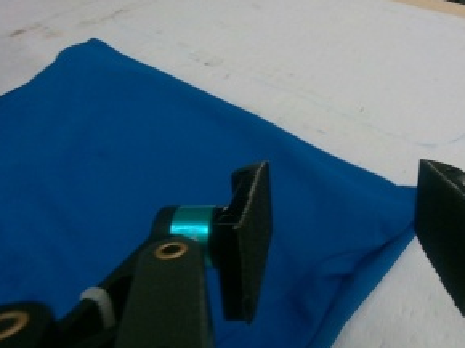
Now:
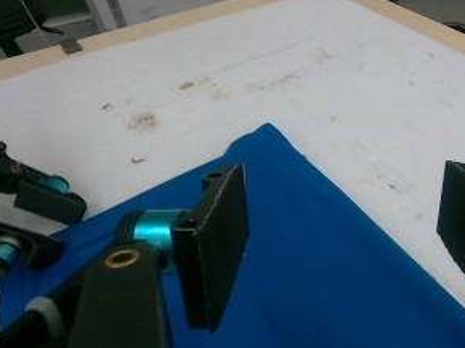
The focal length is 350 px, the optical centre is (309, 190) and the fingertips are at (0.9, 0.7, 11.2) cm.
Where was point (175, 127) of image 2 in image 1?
[7, 63]
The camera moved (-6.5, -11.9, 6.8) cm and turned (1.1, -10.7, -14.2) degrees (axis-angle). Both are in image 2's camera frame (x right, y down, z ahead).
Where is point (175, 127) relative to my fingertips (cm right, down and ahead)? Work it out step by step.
Match in image 1: (7, 63)
Lens distortion: small
Corrected for the turn = (7, 63) rotated by (-1.1, 10.7, 14.2) degrees = (140, 31)
Shift in y = 31 − 127 = -96 px
Pixels from centre = 31 − 190 = -159 px
Depth = (focal length × move down − pixels from centre × move ahead) ÷ shift = (350 × (-11.9) − (-159) × 6.8) ÷ (-96) = (-4165 − (-1081.2)) ÷ (-96) = -3083.8 ÷ (-96) = 32.1 cm
Right of the camera = (x − centre x) × depth ÷ focal length = (175 − 309) × 32.1 ÷ 350 = -12.3 cm
Down from the camera = (y − centre y) × depth ÷ focal length = (127 − 190) × 32.1 ÷ 350 = -5.8 cm
Offset = (right, down, depth) − fingertips = (-12.3, -5.8, 32.1) − (0.9, 0.7, 11.2) = (-13.2, -6.5, 20.9) cm
Is that point where the fingertips would close? no
